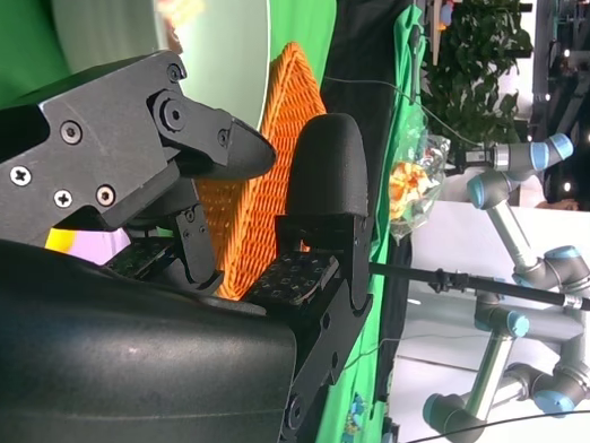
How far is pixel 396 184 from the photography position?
1062mm

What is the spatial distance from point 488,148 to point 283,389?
1244 mm

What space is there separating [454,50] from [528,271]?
327.6 centimetres

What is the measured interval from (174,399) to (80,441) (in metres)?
0.016

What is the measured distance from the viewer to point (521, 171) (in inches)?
47.03

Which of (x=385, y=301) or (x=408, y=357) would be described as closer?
(x=385, y=301)

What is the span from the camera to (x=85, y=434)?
6.4 cm

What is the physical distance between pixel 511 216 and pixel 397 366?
2.690 ft

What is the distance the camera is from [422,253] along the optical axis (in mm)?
2034

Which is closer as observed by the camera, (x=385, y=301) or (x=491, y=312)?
(x=385, y=301)

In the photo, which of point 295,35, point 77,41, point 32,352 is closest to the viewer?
point 32,352

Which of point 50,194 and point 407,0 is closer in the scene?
point 50,194

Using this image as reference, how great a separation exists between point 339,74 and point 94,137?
112.8cm

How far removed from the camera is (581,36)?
18.472 ft

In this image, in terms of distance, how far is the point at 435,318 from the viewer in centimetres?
169.6

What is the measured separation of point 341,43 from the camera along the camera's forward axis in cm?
118.1

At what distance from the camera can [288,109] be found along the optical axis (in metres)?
0.546

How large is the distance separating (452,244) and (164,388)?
2.076 m

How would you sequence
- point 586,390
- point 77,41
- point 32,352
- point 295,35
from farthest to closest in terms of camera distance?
point 586,390, point 295,35, point 77,41, point 32,352

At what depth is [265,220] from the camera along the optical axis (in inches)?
21.18

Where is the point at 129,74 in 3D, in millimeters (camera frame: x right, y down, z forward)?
(-40, -36, 108)

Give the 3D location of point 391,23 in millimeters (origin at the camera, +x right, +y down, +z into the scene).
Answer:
(253, -519, 1143)

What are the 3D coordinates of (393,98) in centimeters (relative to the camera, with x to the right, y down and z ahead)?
(24.6, -30.5, 108.9)
